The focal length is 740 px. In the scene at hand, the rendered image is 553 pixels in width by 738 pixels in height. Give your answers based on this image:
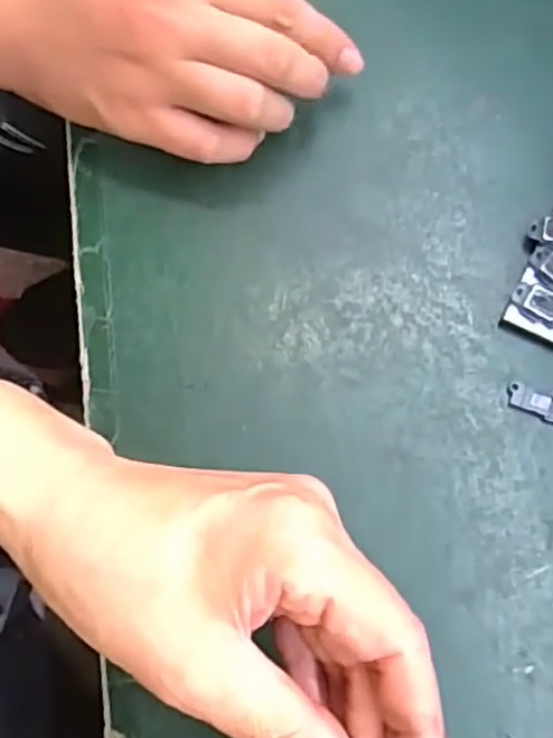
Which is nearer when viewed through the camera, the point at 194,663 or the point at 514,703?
the point at 194,663

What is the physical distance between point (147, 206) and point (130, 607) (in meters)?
0.209

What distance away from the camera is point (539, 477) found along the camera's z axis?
1.010ft

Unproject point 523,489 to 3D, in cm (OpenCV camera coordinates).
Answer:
(10.5, 5.1, 30.8)

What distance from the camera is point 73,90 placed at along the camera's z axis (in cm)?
32.6

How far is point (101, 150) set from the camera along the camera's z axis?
1.203ft

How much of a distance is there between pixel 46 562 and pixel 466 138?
0.270 meters

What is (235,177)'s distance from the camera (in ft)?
1.191

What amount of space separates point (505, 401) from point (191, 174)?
185 millimetres

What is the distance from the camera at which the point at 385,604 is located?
0.201m

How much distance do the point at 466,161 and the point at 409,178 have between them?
3.0cm

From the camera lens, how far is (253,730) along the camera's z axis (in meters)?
0.208

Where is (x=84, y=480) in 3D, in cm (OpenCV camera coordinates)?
(-5.6, 3.3, 22.7)

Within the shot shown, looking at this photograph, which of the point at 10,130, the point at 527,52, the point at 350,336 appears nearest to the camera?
the point at 350,336

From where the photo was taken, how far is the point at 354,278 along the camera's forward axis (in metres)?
0.338

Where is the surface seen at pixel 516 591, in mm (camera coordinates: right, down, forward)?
(97, 90, 295)

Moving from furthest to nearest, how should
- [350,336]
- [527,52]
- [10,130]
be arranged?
[10,130], [527,52], [350,336]

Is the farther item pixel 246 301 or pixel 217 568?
pixel 246 301

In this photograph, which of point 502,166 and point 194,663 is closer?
point 194,663

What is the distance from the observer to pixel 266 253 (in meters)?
0.348

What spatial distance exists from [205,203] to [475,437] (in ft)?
0.551

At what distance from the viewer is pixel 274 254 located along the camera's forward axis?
13.68 inches

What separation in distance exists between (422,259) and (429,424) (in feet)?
0.256
